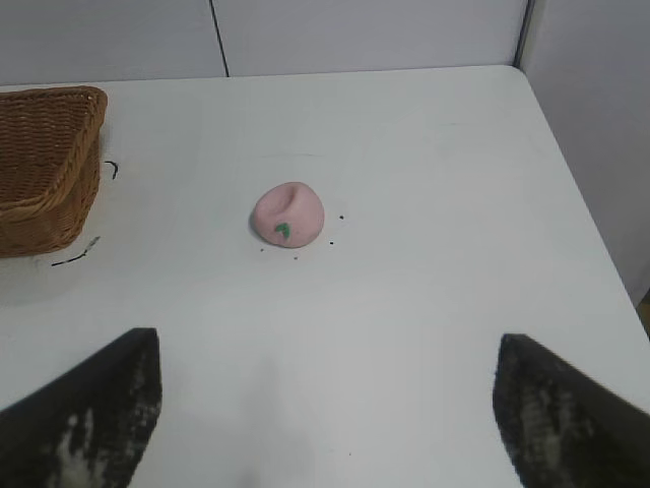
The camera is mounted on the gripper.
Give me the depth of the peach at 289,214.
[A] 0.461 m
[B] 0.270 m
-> A
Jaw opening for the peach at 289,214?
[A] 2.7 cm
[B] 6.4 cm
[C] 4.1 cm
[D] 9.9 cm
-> B
